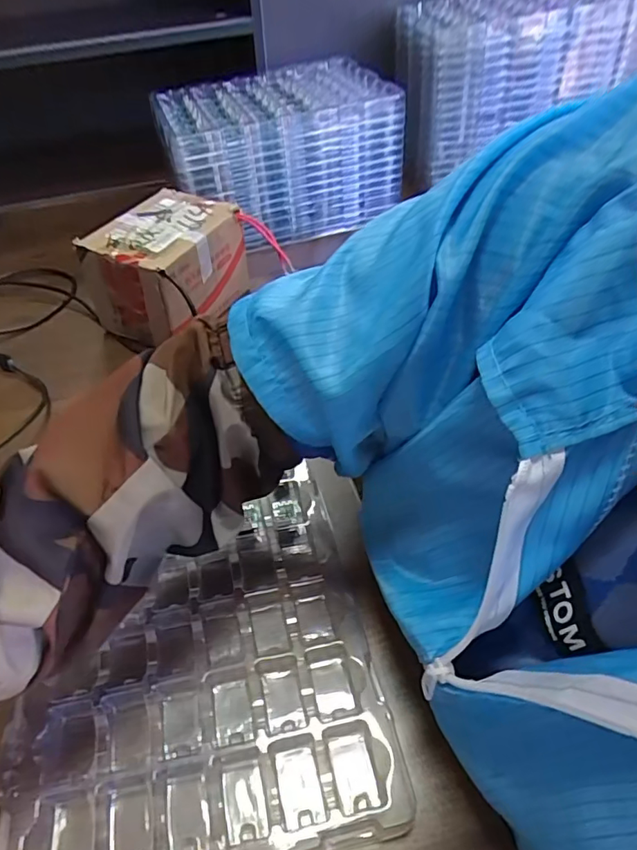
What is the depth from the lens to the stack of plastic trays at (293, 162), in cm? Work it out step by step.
Edge pixels: (157, 131), (405, 131)
Physical span across the view: about 32.8 cm
Span in the image = 405 - 157 = 248 px
Focal length: about 520 px
Depth = focal length * physical span / span in the image = 520 * 32.8 / 248 = 68.8 cm
